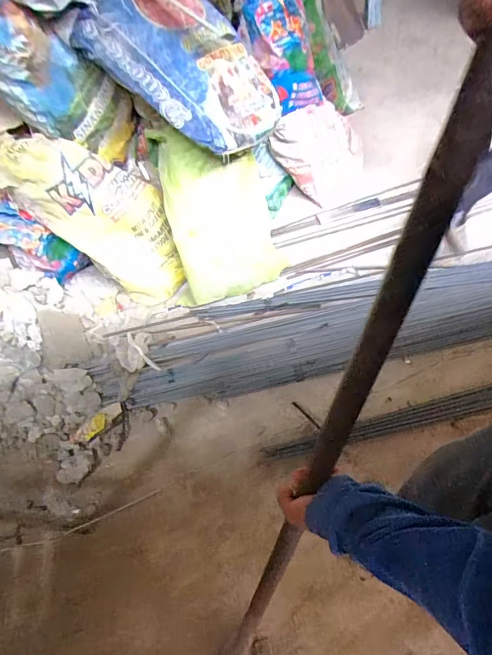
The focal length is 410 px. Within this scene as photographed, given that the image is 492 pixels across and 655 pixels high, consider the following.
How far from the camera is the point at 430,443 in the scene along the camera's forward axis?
1194 millimetres

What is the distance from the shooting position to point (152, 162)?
4.838ft

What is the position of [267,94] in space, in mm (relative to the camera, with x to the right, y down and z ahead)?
(72, -630, 1297)

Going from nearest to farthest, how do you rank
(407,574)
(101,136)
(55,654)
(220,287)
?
(407,574) < (55,654) < (101,136) < (220,287)

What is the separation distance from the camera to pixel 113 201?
1.40 m

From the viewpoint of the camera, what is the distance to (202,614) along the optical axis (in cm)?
103.0

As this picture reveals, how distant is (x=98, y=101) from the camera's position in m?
1.37

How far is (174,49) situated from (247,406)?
97.2cm

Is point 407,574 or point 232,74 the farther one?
point 232,74

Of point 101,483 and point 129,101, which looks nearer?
point 101,483

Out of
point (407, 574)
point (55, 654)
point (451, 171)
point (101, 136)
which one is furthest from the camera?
point (101, 136)

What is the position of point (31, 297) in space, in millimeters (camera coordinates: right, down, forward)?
(-710, -74, 1504)

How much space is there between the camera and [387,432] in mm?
1249

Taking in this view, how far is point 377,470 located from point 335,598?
0.39 meters

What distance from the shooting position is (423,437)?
1214 millimetres

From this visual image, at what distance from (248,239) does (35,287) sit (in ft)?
2.45

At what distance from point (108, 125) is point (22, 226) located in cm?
40.6

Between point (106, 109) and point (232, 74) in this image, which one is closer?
point (232, 74)

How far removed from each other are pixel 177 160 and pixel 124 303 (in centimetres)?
53.3

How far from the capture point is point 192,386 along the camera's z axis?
1.38 metres

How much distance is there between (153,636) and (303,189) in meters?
1.61

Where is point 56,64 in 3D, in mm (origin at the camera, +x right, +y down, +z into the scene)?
(-470, -644, 1240)

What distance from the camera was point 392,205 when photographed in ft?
5.72
